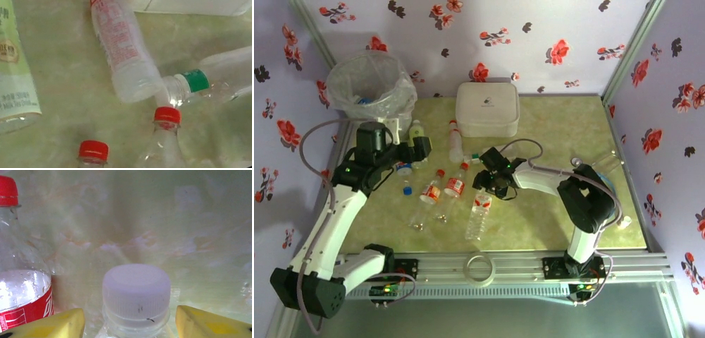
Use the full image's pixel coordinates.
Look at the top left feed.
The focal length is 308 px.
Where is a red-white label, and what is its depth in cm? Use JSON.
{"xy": [120, 45], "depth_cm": 35.6}
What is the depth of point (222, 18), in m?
0.505
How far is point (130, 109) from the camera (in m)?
0.380
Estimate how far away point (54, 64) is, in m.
0.373
